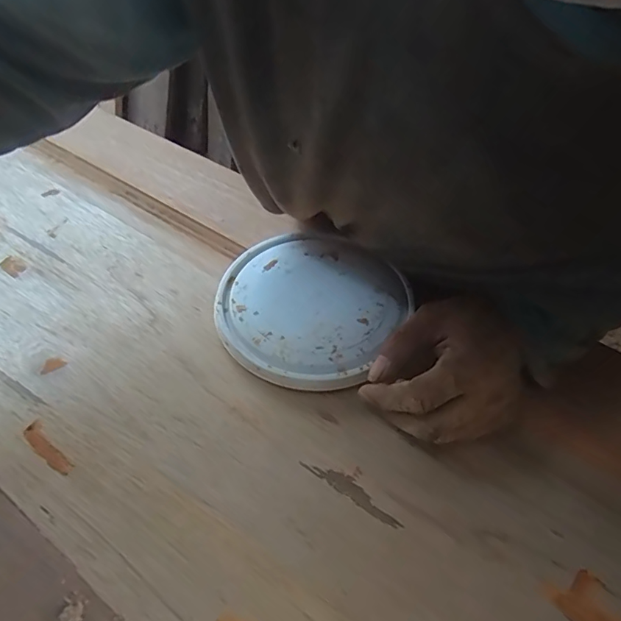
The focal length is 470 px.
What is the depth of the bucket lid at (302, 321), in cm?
41.7
